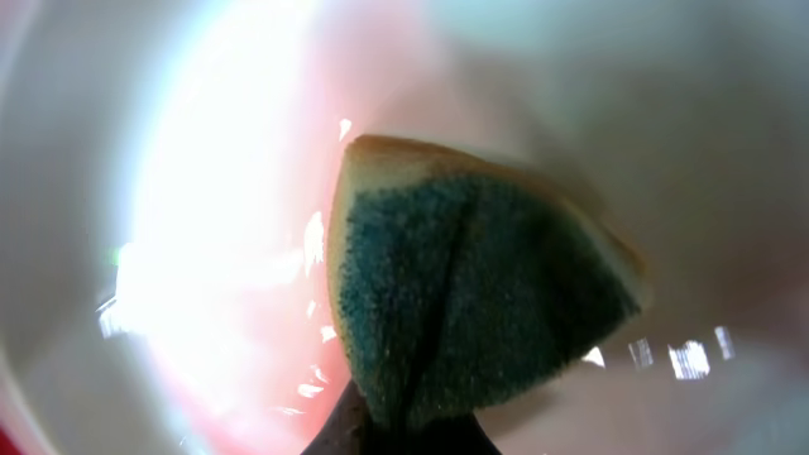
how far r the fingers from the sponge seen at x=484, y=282 1.3 inches
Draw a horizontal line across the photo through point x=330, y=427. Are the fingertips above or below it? above
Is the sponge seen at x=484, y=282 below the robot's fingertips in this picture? no
